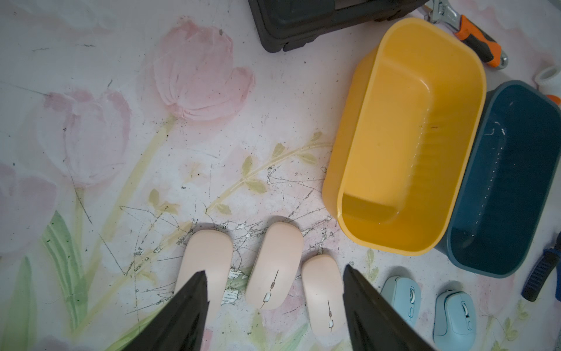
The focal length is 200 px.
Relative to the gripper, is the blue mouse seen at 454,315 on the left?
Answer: no
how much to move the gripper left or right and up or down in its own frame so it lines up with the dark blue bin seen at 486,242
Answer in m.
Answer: Shift 0.347 m right and 0.157 m down.
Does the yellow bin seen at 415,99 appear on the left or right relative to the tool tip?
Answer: The yellow bin seen at 415,99? right.
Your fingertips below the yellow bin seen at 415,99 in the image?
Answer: Yes.
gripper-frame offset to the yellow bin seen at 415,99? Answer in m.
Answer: Shift 0.208 m right, 0.045 m up and 0.245 m forward.
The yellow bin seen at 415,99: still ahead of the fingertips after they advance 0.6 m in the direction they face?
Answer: no
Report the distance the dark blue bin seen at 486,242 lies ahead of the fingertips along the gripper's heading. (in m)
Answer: About 0.178 m.
